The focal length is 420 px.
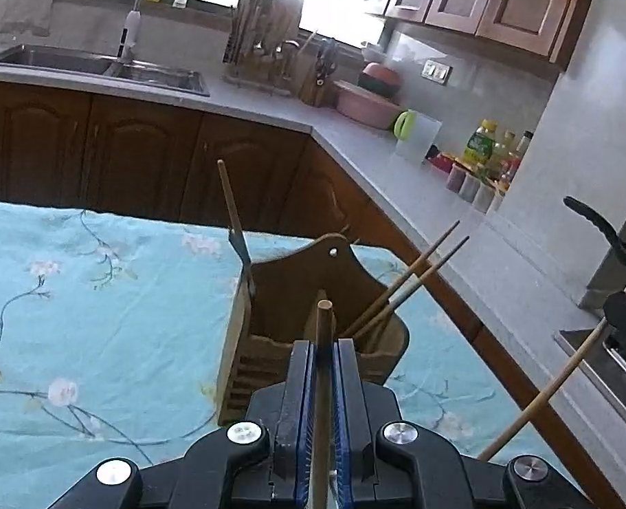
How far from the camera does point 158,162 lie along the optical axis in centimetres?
123.2

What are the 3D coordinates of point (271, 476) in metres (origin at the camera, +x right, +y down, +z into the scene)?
(-0.008, 0.041, 0.070)

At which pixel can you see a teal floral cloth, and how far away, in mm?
(30, 329), 362 mm

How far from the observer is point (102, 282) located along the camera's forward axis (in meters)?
0.466

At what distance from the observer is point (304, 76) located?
1.615 meters

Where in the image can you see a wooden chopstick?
[322, 453]

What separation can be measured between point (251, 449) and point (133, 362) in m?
0.364

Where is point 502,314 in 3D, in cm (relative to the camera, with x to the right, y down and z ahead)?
(30.1, 9.7, 62.3)

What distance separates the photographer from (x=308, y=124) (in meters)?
1.324

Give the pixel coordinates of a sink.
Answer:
[99,65]

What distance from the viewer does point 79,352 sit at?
368 millimetres

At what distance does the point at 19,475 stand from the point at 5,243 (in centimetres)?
32.5

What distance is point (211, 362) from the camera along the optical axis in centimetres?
42.9

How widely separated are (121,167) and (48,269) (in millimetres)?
851

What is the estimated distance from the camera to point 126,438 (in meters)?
0.314

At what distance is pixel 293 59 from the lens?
1539 mm

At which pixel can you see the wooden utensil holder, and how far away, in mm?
(264, 350), 323 mm

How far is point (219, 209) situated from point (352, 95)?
0.723m

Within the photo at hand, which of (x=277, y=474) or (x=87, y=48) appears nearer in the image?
(x=277, y=474)

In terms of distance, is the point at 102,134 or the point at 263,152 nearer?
the point at 102,134

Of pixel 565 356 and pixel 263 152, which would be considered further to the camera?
pixel 263 152
